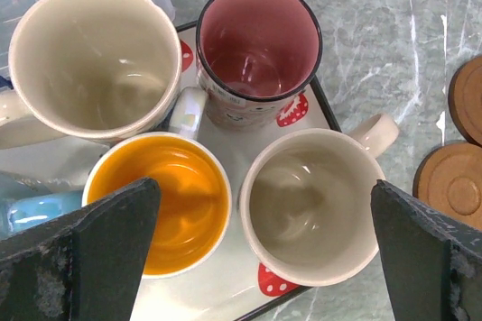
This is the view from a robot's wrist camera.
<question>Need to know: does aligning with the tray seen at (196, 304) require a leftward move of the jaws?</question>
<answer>Yes</answer>
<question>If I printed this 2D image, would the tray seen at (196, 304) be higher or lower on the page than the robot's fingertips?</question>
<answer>Lower</answer>
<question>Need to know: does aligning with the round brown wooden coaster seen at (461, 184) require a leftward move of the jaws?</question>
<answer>No</answer>
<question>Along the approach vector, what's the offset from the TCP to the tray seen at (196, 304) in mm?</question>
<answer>About 20mm</answer>
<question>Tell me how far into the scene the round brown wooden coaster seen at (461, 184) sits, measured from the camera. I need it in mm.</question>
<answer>About 402mm</answer>
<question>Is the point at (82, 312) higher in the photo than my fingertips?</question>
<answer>No</answer>
